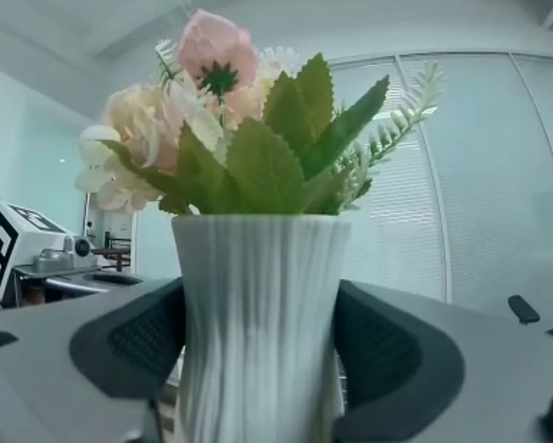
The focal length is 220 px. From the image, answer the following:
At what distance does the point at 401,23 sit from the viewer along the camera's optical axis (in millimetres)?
1111

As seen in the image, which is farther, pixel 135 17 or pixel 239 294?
pixel 135 17

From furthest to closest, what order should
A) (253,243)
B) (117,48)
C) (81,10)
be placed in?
(117,48), (81,10), (253,243)

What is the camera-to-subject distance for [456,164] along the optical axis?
1.07 metres

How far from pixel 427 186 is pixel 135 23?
2.87 meters

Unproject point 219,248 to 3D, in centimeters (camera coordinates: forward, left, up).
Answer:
(7.0, 1.8, -0.9)

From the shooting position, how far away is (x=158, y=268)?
148.6 cm

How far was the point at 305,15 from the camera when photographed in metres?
1.28

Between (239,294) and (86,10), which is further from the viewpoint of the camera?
(86,10)

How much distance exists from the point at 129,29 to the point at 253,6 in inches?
52.09

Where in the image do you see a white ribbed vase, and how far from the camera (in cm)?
(259, 298), 7.2 cm

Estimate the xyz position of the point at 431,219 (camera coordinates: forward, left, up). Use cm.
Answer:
(111.6, -87.7, -2.0)

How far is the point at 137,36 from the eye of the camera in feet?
4.91

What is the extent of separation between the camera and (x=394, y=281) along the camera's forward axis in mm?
1166

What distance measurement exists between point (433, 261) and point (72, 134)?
127.90 inches

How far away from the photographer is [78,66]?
1.50 m

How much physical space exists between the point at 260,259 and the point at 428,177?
1394 mm

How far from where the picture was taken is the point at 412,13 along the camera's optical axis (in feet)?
3.55
